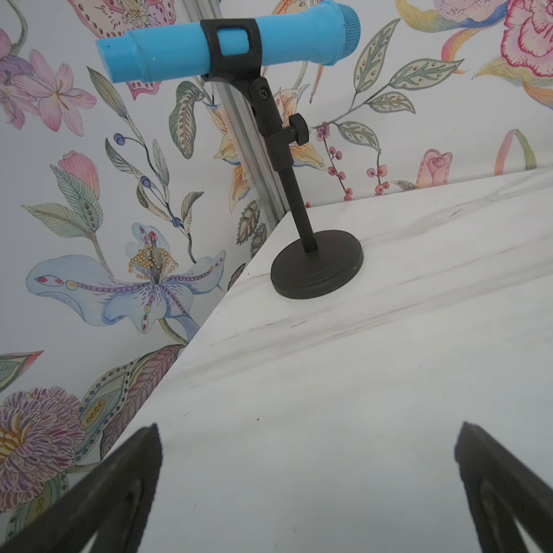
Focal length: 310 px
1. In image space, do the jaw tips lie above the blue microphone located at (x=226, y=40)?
no
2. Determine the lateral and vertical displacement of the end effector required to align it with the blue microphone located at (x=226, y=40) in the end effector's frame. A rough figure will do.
left 63 mm and up 128 mm
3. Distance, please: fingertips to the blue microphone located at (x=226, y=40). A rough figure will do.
273 mm
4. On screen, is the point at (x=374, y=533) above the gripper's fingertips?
no
